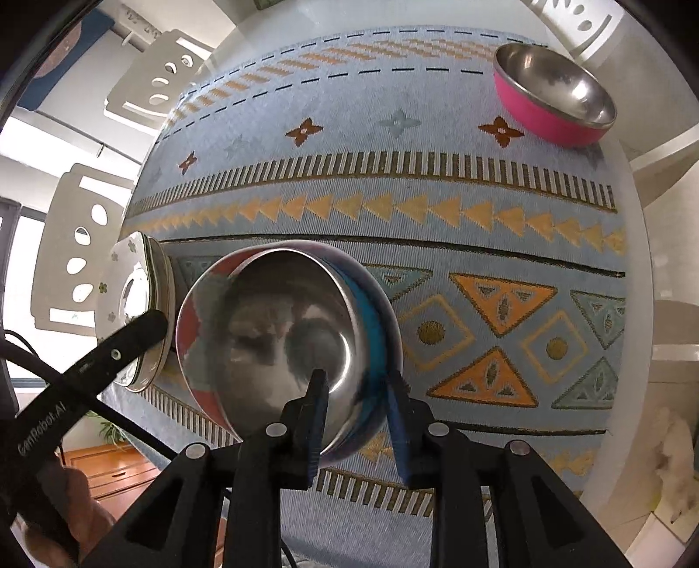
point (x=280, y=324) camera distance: 15.7 centimeters
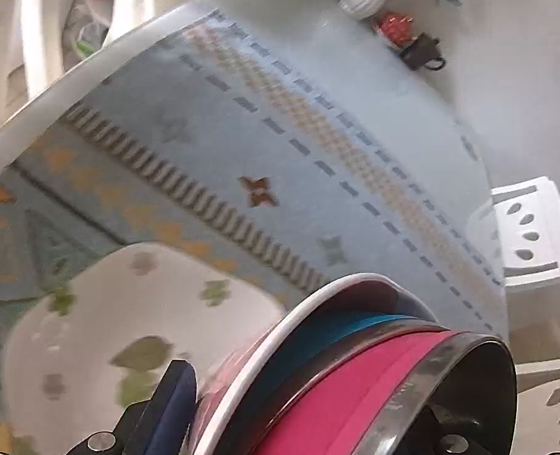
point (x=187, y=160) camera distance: 32.6 centimeters
